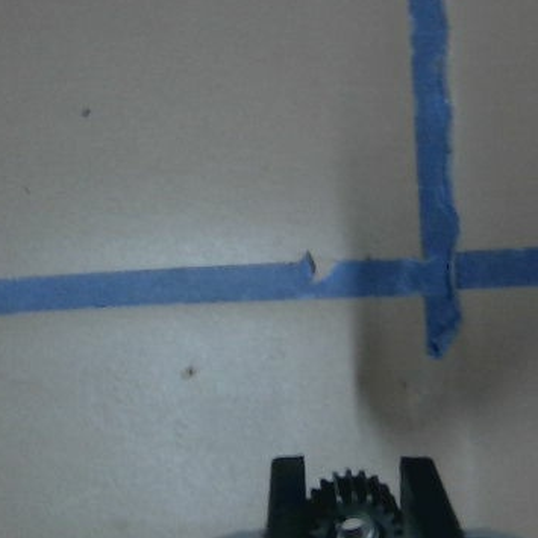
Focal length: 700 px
Distance from the claw tips to the small dark gear located at (355,529) is estimated at 1.0 centimeters.
